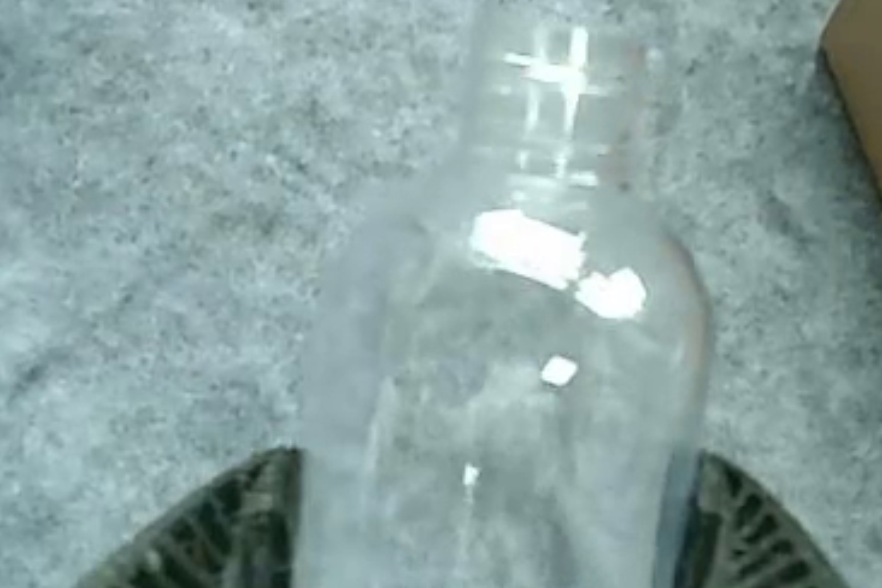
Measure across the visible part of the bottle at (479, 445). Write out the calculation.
Physical size ≈ 4.4 cm
Edges: (304, 423), (691, 472)
Size in the image = √((691 - 304)² + (472 - 423)²) = 390 px
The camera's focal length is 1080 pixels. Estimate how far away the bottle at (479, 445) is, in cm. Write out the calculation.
Depth = focal length × physical size / size in the image = 1080 × 4.4 / 390 = 12.2 cm
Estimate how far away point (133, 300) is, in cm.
17.4
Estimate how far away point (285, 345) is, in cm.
17.3
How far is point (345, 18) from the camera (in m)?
0.199
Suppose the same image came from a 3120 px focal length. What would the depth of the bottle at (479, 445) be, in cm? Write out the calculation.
Depth = focal length × physical size / size in the image = 3120 × 4.4 / 390 = 35.2 cm
